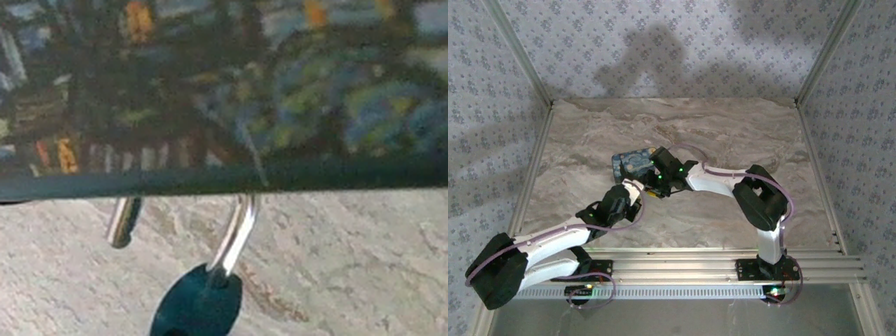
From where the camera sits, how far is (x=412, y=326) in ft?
0.447

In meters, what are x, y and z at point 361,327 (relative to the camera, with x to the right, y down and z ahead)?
(0.028, 0.033, 0.145)

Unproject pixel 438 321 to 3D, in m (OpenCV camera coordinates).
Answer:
(0.040, 0.029, 0.132)

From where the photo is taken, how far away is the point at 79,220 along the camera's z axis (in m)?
0.196

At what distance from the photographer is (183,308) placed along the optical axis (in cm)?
9.3

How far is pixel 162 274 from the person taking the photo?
0.590 ft

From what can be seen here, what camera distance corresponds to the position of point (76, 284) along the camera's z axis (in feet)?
0.684

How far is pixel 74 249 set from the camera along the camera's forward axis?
7.97 inches

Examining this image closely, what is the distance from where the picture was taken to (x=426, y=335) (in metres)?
0.135

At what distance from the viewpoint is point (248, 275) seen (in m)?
0.160

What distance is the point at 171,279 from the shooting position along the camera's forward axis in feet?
0.586
